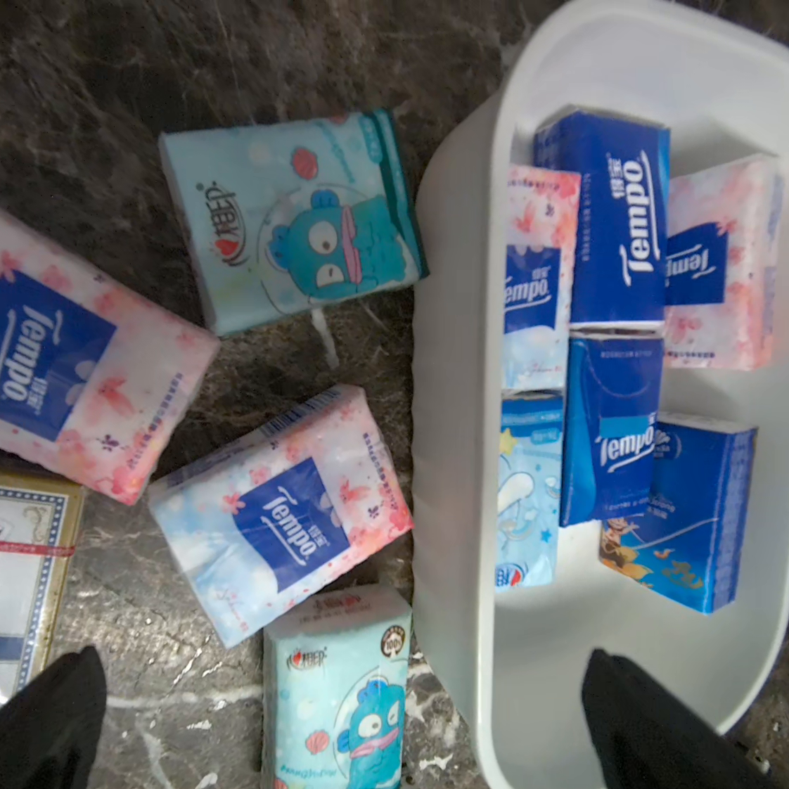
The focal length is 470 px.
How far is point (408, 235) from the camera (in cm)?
15.5
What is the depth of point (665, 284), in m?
0.195
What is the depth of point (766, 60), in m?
0.157
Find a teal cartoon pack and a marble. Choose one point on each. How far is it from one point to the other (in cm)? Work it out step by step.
Teal cartoon pack: at (289, 195), depth ~ 13.8 cm
Marble: at (31, 95), depth ~ 13.5 cm
Difference in the image plane ~ 7.8 cm
Depth difference = 13.8 - 13.5 = 0.3 cm
Distance = sqrt(difference in the image plane**2 + depth difference**2) = sqrt(7.8**2 + 0.3**2) = 7.8 cm
